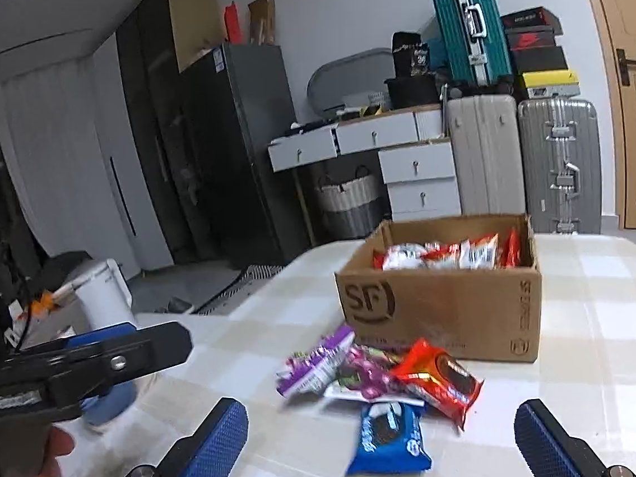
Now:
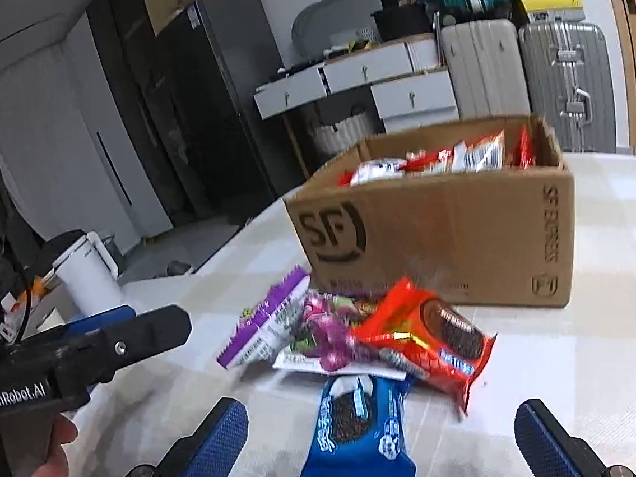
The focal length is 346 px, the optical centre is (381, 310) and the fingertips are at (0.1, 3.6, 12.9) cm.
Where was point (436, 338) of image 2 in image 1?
[445, 379]
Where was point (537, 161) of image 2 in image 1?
[521, 253]
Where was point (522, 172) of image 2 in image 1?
[507, 271]
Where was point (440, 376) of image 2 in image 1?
[447, 404]
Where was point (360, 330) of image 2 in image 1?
[393, 372]
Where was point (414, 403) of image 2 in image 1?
[427, 424]
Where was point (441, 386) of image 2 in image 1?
[447, 412]
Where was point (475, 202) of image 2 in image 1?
[474, 289]
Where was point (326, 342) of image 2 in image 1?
[368, 379]
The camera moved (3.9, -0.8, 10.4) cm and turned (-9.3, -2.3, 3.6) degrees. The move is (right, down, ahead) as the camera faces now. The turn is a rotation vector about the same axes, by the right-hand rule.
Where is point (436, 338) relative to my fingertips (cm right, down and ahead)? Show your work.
Match in image 1: (445, 379)
Lens distortion: small
With the camera's turn undone = (445, 379) rotated by (9.3, 2.3, -3.6) degrees = (461, 318)
Parallax in x = 461 - 436 = 25 px
Pixels from centre = 461 - 381 = 80 px
Depth = (focal length * move right - pixels from centre * move ahead) / parallax = (346 * 3.9 - 80 * 10.4) / 25 = (1349.4 - 832) / 25 = 517.4 / 25 = 20.7 cm
Right of the camera = (x - centre x) * depth / focal length = (436 - 381) * 20.7 / 346 = 3.3 cm
Down from the camera = (y - centre y) * depth / focal length = (338 - 310) * 20.7 / 346 = 1.7 cm
Offset = (right, down, depth) - fingertips = (3.3, 1.7, 20.7) - (0.1, 3.6, 12.9) = (3.2, -1.9, 7.8) cm
Between the fingers? no
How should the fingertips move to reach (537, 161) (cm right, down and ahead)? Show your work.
Match in image 1: (521, 253)
Lens distortion: too large to triangulate
Depth ≈ 27.1 cm
Right of the camera ≈ 14.2 cm
Down from the camera ≈ -13.6 cm
Offset = (right, down, depth) - fingertips = (14.2, -13.6, 27.1) - (0.1, 3.6, 12.9) = (14.1, -17.2, 14.2) cm
Between the fingers? no
